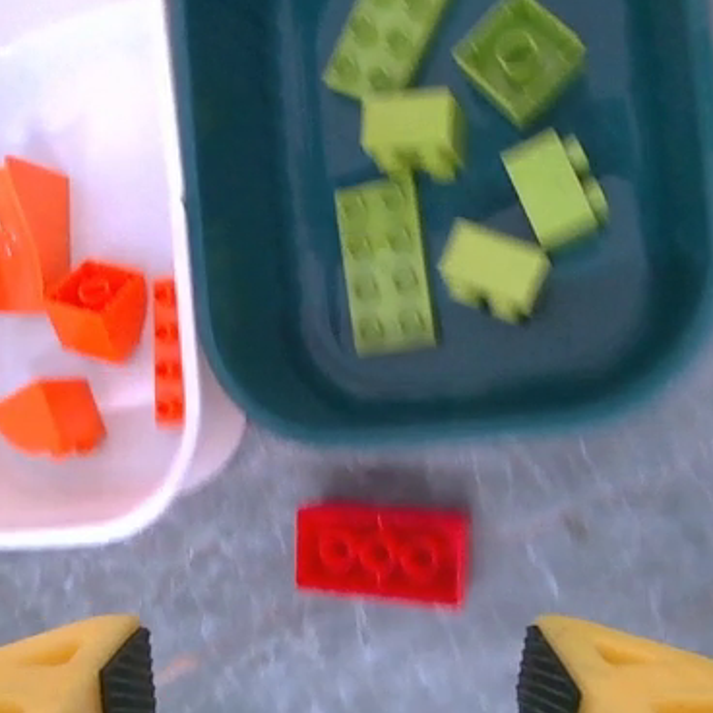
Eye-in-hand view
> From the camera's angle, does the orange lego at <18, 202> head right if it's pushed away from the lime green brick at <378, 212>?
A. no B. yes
A
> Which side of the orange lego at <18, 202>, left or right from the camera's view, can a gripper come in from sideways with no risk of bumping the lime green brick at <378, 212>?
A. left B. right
A
